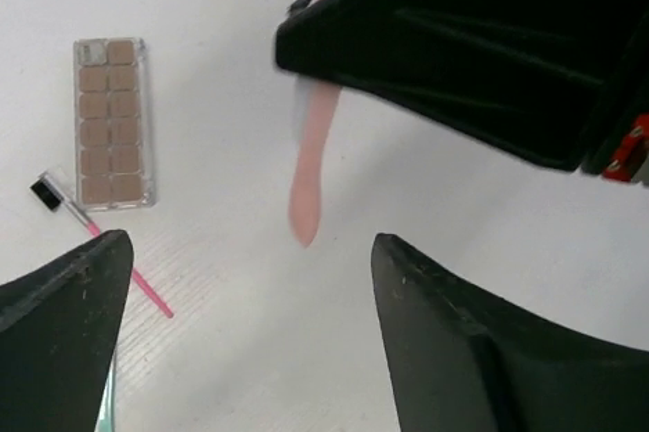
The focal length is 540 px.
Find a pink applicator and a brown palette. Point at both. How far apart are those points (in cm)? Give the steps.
Pink applicator: pixel (47, 190), depth ~ 36.9 cm
Brown palette: pixel (115, 179), depth ~ 37.1 cm
Difference across the image ~ 4.7 cm
Depth difference = 37.1 - 36.9 = 0.2 cm
Total distance = sqrt(difference across the image**2 + depth difference**2) = sqrt(4.7**2 + 0.2**2) = 4.7 cm
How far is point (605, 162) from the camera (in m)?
0.118
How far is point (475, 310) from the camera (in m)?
0.090
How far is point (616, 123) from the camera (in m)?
0.111
